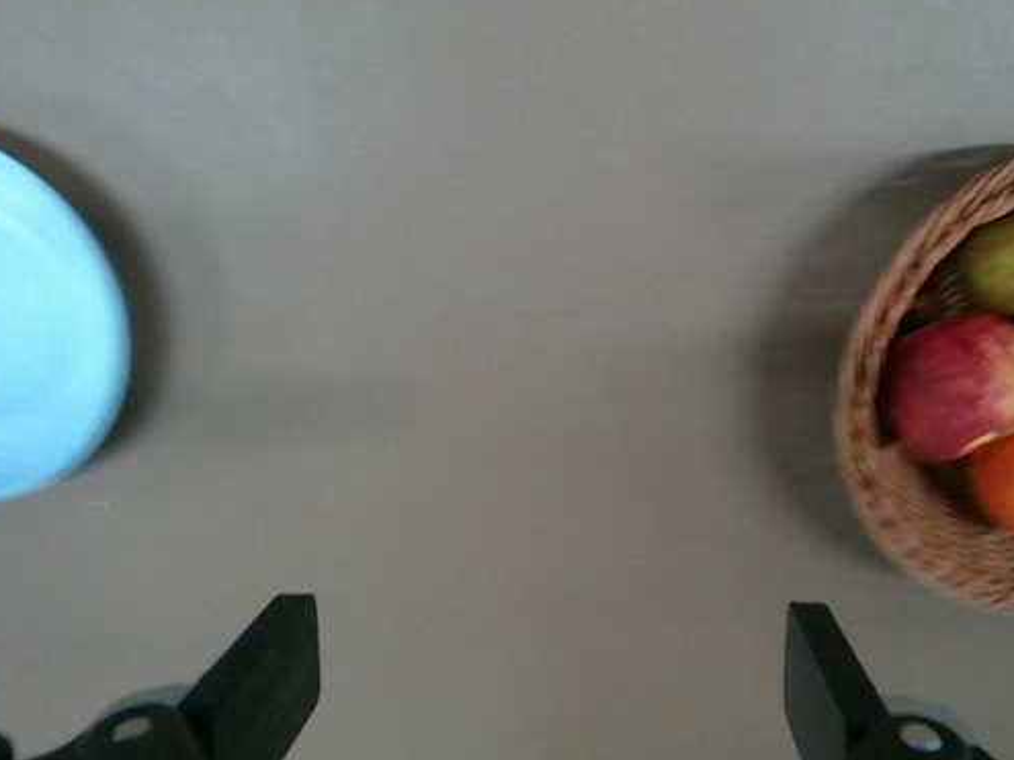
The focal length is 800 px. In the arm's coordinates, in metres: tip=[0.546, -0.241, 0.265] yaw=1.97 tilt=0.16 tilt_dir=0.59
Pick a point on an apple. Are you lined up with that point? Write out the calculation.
Apple: at (965, 382)
Going straight down, the gripper lands at: (567, 342)
Offset right in the image ~ 0.178 m
Offset up in the image ~ -0.002 m
Image right, in the arm's axes = (cos(yaw), sin(yaw)) = (cos(1.97), sin(1.97)) = (-0.389, 0.921)
Image up, in the arm's axes = (-sin(yaw), cos(yaw)) = (-0.921, -0.389)
Move = offset right * image right + offset up * image up = 0.178 * (-0.389, 0.921) + (-0.002) * (-0.921, -0.389) = (-0.067, 0.165) m
Target = tip + move = (0.546, -0.241) + (-0.067, 0.165) = (0.479, -0.076) m
Length of the move = sqrt((-0.067)**2 + 0.165**2) = 0.178 m
Lined up (within 0.02 m)? 0.178 >= 0.02, so no
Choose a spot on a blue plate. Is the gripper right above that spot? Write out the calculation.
Blue plate: at (11, 351)
Going straight down, the gripper lands at: (567, 342)
Offset right in the image ~ -0.294 m
Offset up in the image ~ 0.003 m
Image right, in the arm's axes = (cos(yaw), sin(yaw)) = (cos(1.97), sin(1.97)) = (-0.389, 0.921)
Image up, in the arm's axes = (-sin(yaw), cos(yaw)) = (-0.921, -0.389)
Move = offset right * image right + offset up * image up = -0.294 * (-0.389, 0.921) + 0.003 * (-0.921, -0.389) = (0.112, -0.272) m
Target = tip + move = (0.546, -0.241) + (0.112, -0.272) = (0.658, -0.513) m
Length of the move = sqrt(0.112**2 + (-0.272)**2) = 0.294 m
Lined up (within 0.02 m)? 0.294 >= 0.02, so no
